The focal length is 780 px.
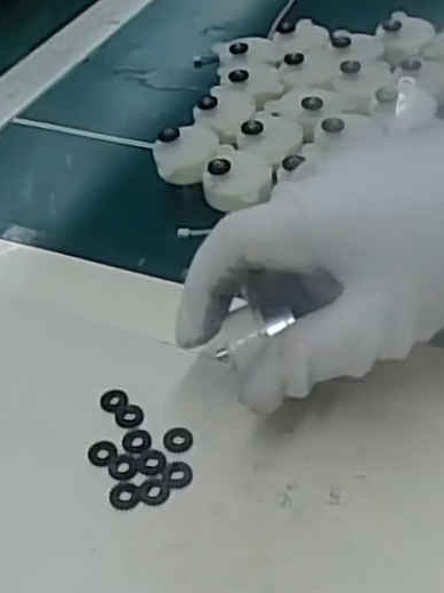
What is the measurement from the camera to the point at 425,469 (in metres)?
0.268

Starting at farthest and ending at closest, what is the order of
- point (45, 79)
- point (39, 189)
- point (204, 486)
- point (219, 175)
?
1. point (45, 79)
2. point (39, 189)
3. point (219, 175)
4. point (204, 486)

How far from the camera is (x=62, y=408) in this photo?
0.975 ft

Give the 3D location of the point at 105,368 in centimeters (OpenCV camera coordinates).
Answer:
(-4.7, 2.9, 31.1)

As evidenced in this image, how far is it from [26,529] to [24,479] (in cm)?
2.2

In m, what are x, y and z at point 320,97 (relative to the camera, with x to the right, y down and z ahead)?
(0.049, -0.099, 0.400)

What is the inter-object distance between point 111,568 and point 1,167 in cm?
25.3

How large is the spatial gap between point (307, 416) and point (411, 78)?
20.2 centimetres

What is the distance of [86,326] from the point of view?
0.331 m

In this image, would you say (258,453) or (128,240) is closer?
(258,453)

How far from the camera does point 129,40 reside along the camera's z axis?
52.5 centimetres

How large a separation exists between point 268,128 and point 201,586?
0.746 feet

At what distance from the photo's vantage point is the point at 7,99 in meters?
0.475

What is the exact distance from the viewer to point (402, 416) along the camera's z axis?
28.5cm

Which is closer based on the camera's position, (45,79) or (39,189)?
(39,189)

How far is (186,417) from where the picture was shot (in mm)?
286

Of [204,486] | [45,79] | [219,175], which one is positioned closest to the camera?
[204,486]

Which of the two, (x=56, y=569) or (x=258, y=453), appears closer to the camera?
(x=56, y=569)

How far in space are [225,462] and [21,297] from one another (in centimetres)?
12.9

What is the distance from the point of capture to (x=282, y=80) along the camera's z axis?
0.416 metres

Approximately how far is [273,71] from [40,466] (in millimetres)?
252

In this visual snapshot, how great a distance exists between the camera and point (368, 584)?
235 millimetres

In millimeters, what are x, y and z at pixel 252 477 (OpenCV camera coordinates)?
(11, 63, 268)
